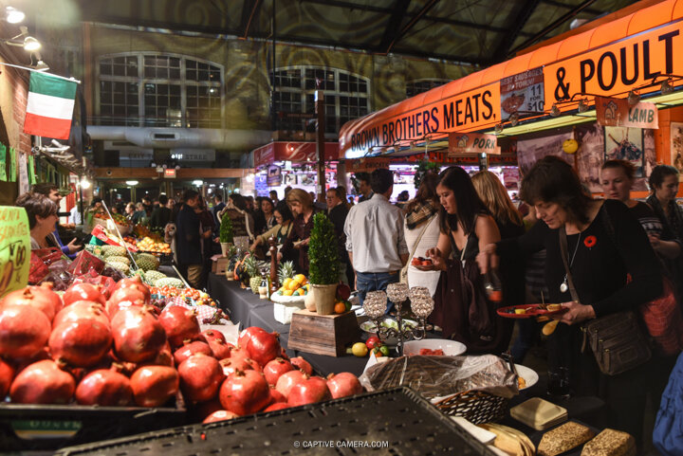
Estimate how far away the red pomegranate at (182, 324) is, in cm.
150.0
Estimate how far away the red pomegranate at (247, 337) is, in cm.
183.7
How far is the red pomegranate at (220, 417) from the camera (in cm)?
121.5
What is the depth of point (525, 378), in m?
1.933
